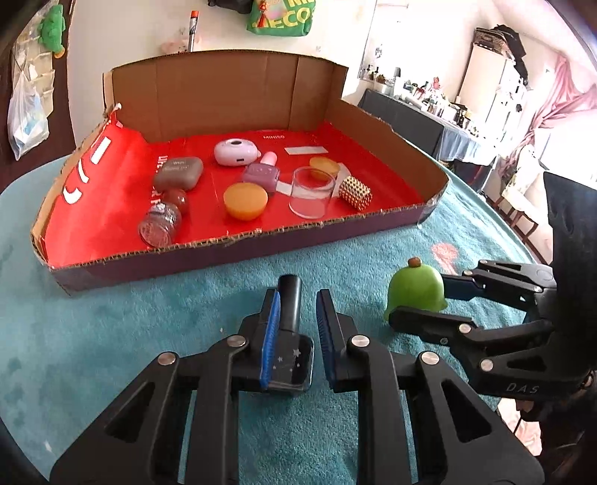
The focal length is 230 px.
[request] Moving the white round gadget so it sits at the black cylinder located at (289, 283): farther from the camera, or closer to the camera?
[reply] closer
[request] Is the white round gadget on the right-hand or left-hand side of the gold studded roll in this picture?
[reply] left
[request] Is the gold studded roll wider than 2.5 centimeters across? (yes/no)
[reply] Yes
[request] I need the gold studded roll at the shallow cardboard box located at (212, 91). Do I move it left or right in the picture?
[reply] left
